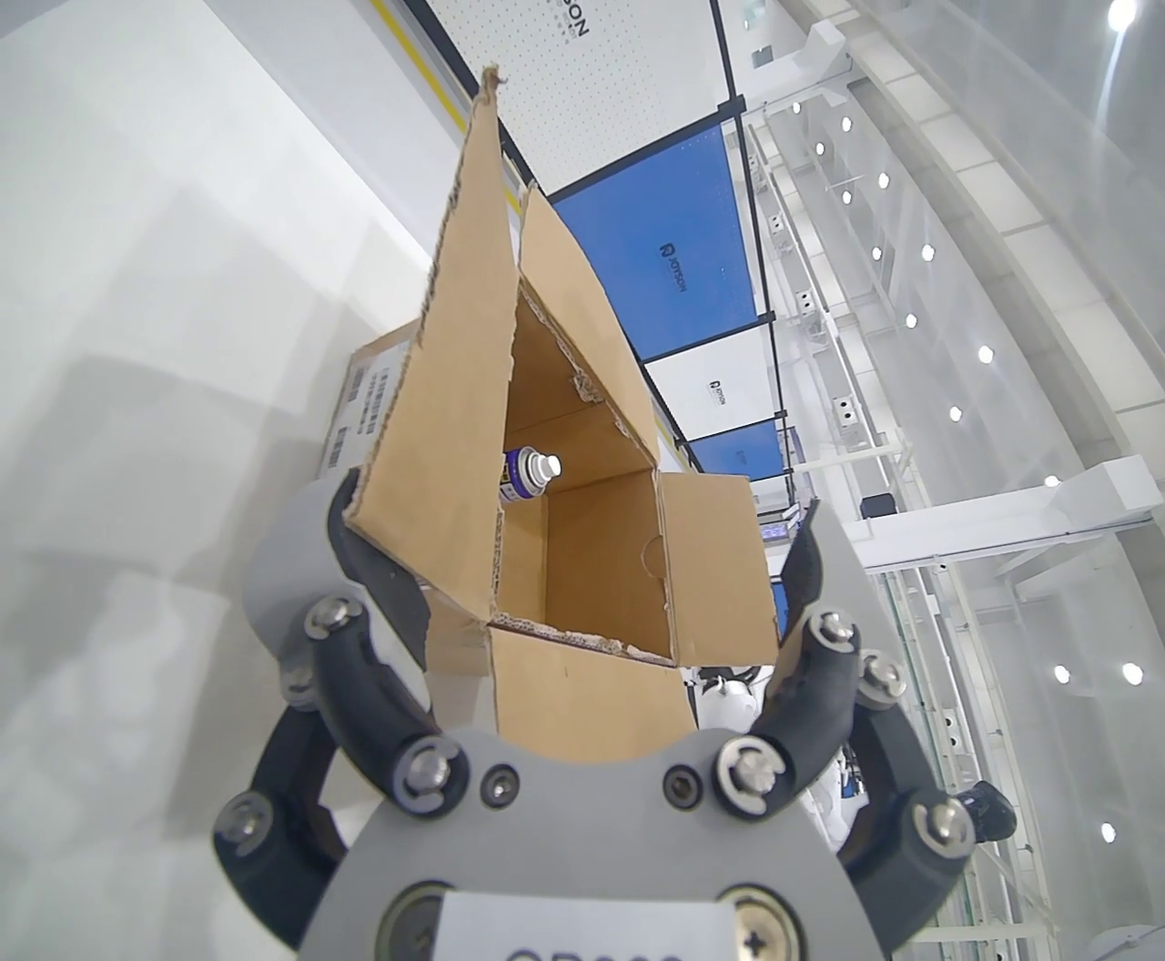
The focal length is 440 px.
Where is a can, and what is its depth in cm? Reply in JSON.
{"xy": [528, 471], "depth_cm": 38.1}
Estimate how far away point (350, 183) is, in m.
0.38
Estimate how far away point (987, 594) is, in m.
6.72
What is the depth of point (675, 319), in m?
3.07
